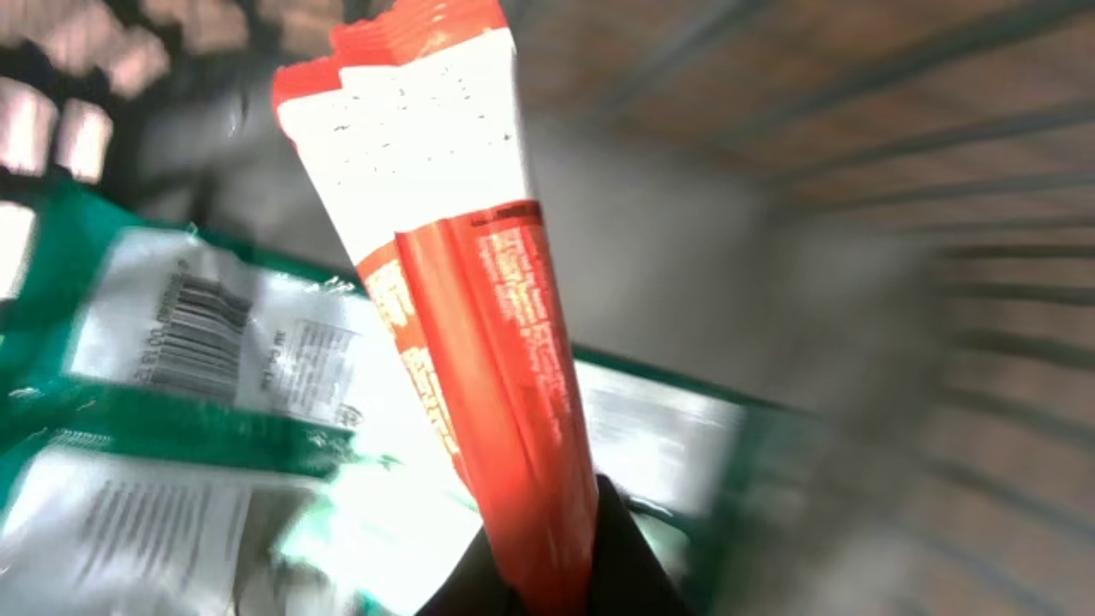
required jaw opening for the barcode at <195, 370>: 23 mm
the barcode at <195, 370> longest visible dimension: 36 mm
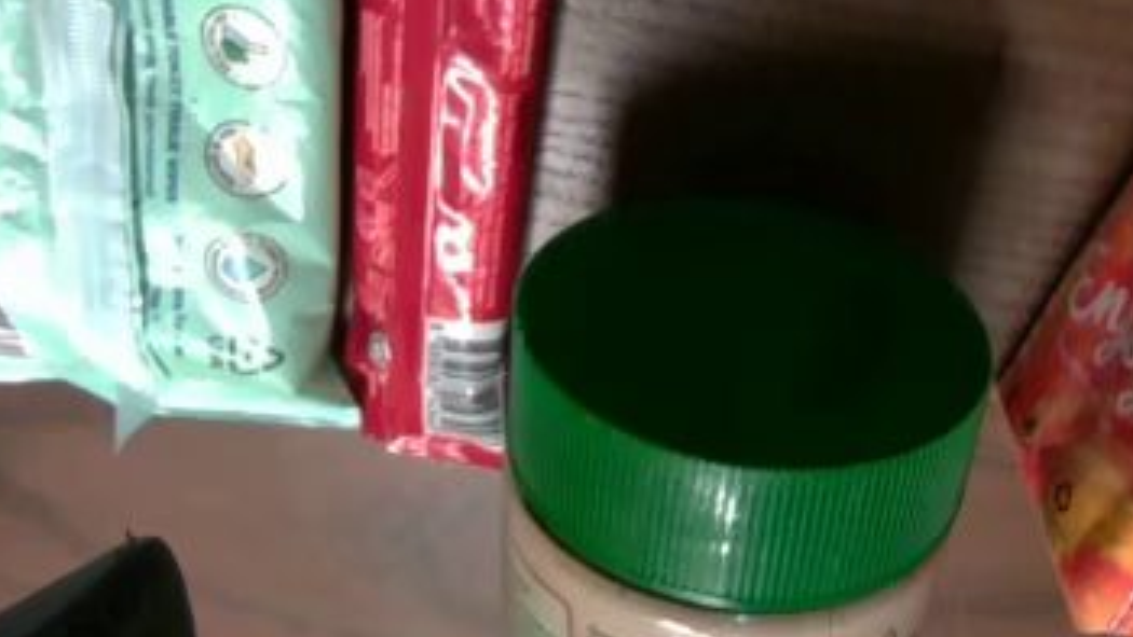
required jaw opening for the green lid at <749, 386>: 59 mm
